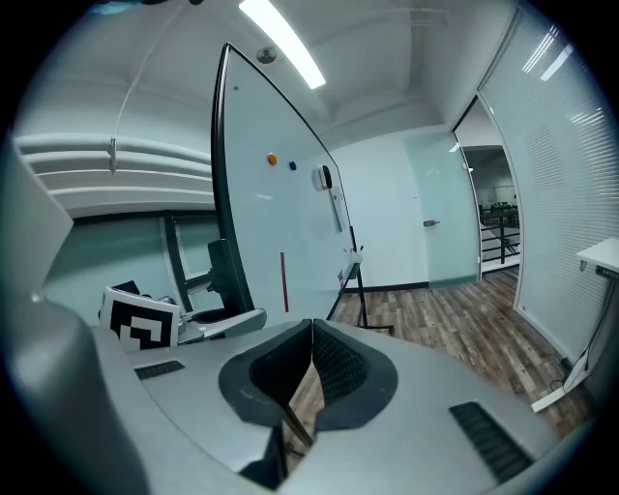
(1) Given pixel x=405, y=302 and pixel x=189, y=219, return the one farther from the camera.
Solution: Pixel x=405, y=302
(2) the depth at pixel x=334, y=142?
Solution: Approx. 7.6 ft
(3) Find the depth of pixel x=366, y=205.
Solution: Approx. 7.1 ft
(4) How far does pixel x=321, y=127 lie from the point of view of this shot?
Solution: Approx. 7.7 ft
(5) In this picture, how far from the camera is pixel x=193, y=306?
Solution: Approx. 4.8 ft
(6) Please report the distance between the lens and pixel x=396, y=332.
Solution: Approx. 4.3 ft
